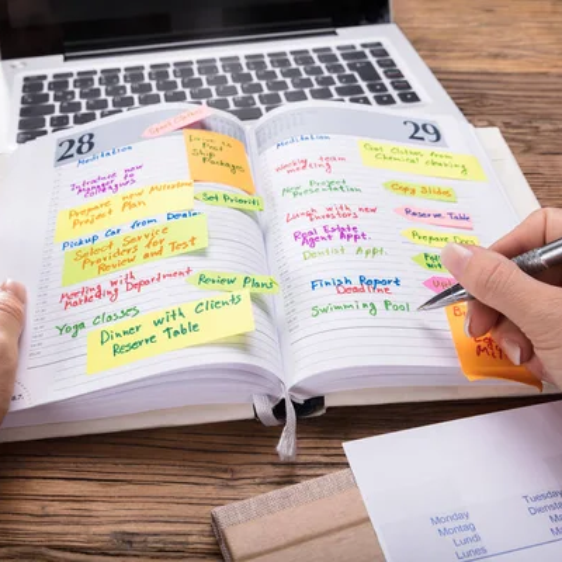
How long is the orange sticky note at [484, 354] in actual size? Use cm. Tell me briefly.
Best guess, 5.5cm.
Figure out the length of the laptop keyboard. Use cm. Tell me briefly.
Somewhere around 23.7cm.
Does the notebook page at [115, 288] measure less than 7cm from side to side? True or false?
False
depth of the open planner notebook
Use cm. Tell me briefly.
Somewhere near 55.6cm.
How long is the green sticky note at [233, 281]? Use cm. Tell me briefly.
Roughly 4.3cm.
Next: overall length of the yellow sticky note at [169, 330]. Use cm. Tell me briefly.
Roughly 7.7cm at its longest.
